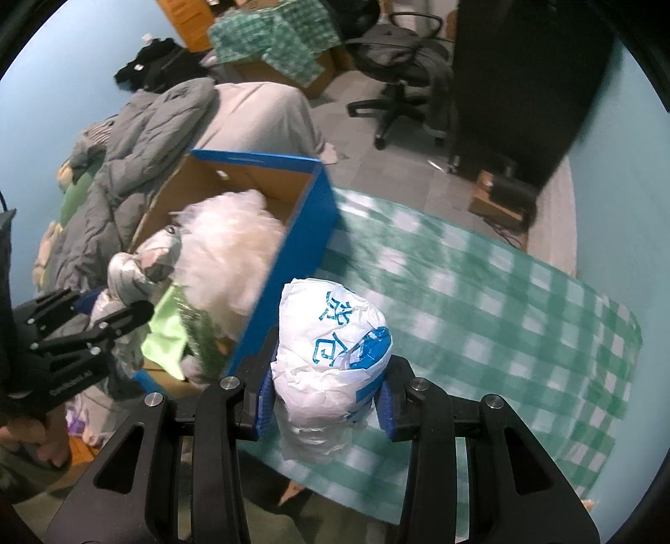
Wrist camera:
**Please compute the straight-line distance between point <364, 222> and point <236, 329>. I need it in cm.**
21.1 cm

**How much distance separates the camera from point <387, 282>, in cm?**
30.9 cm

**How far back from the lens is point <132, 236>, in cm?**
82.6 cm

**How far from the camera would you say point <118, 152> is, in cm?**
80.9 cm

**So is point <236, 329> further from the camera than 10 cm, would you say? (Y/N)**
Y

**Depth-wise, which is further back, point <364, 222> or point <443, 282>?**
Point <364, 222>

